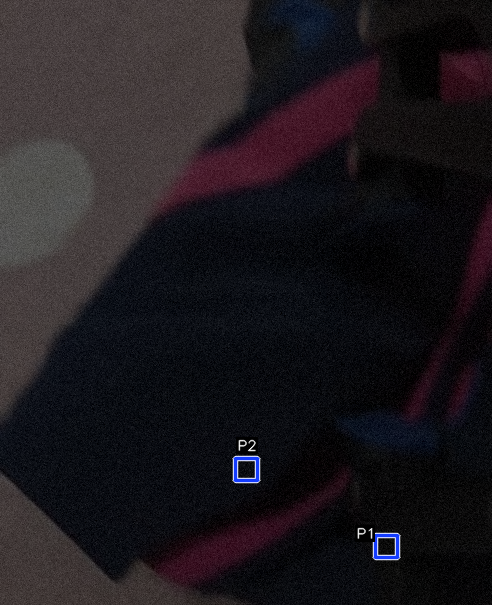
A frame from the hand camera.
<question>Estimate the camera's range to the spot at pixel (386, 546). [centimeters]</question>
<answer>8.7 cm.</answer>
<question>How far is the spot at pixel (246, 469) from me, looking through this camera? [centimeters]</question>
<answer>12.4 cm.</answer>
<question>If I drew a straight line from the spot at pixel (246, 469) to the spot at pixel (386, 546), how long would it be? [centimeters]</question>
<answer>4.3 cm.</answer>
